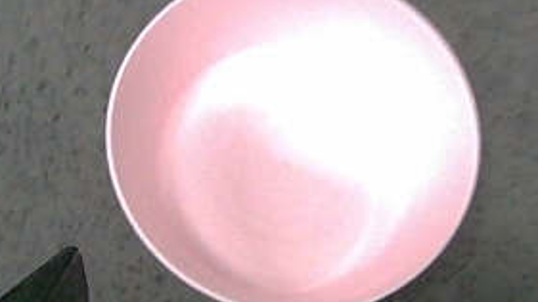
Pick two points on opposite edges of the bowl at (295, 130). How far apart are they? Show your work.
Real size ≈ 12.1 cm
Opposite edges: (106, 140), (479, 140)
Apparent size = 479 − 106 = 373 px
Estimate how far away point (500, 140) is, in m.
0.307
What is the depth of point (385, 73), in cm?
28.6
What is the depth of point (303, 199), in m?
0.283
